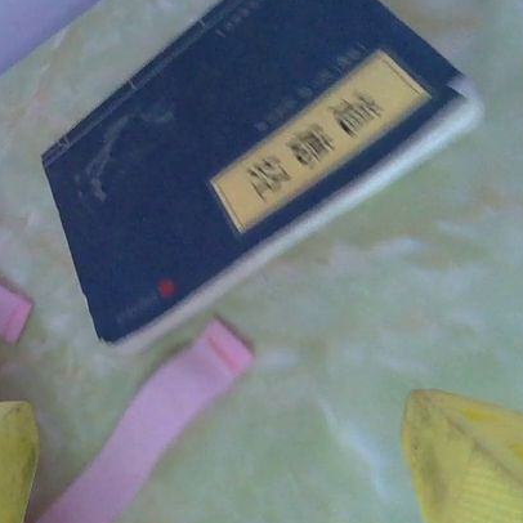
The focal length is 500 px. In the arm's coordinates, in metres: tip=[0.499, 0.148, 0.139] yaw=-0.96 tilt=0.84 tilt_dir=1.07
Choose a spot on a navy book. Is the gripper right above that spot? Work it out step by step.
Navy book: pixel (256, 184)
Going straight down, the gripper lands at: (356, 393)
Error right in the picture ~ -0.029 m
Error up in the picture ~ 0.087 m
Picture right, in the arm's axes = (cos(yaw), sin(yaw)) = (cos(-0.96), sin(-0.96)) = (0.574, -0.819)
Picture up, in the arm's axes = (-sin(yaw), cos(yaw)) = (0.819, 0.574)
Move = error right * picture right + error up * picture up = -0.029 * (0.574, -0.819) + 0.087 * (0.819, 0.574) = (0.055, 0.074) m
Goal = tip + move = (0.499, 0.148) + (0.055, 0.074) = (0.554, 0.222) m
Length of the move = sqrt(0.055**2 + 0.074**2) = 0.092 m
Lined up (within 0.02 m)? 0.092 >= 0.02, so no
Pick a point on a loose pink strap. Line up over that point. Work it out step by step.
Loose pink strap: pixel (166, 406)
Going straight down, the gripper lands at: (356, 393)
Error right in the picture ~ -0.085 m
Error up in the picture ~ -0.004 m
Picture right, in the arm's axes = (cos(yaw), sin(yaw)) = (cos(-0.96), sin(-0.96)) = (0.574, -0.819)
Picture up, in the arm's axes = (-sin(yaw), cos(yaw)) = (0.819, 0.574)
Move = error right * picture right + error up * picture up = -0.085 * (0.574, -0.819) + (-0.004) * (0.819, 0.574) = (-0.052, 0.067) m
Goal = tip + move = (0.499, 0.148) + (-0.052, 0.067) = (0.447, 0.215) m
Length of the move = sqrt((-0.052)**2 + 0.067**2) = 0.085 m
Lined up before moving (within 0.02 m)? 0.085 >= 0.02, so no
